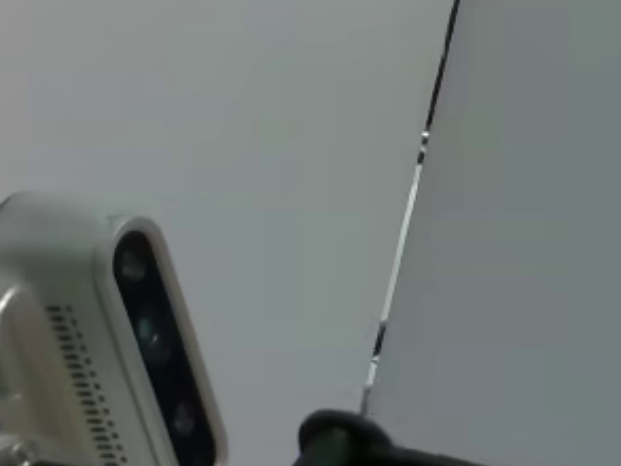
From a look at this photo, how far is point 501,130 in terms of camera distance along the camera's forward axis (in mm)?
817

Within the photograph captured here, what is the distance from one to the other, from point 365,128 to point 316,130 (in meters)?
0.036

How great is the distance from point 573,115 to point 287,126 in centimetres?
19.2

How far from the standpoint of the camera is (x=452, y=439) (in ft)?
2.574

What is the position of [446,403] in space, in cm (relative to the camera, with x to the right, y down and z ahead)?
(8.4, 10.6, 79.7)

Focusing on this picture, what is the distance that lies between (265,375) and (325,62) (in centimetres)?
20.9

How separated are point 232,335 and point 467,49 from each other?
0.821ft

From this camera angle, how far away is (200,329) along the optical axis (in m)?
0.824

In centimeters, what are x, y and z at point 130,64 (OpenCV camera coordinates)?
(-10.9, -10.3, 80.0)

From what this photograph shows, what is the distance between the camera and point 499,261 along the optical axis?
787 millimetres

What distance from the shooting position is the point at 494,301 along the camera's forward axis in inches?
30.69

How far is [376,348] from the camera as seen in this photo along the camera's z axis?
2.870 ft

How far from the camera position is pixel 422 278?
852 millimetres

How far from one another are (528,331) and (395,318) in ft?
0.464

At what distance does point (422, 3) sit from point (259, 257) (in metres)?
0.209

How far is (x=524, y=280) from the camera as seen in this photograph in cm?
76.0

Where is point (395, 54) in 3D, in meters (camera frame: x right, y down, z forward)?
(0.057, -0.122, 0.870)

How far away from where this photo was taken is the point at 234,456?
2.747ft
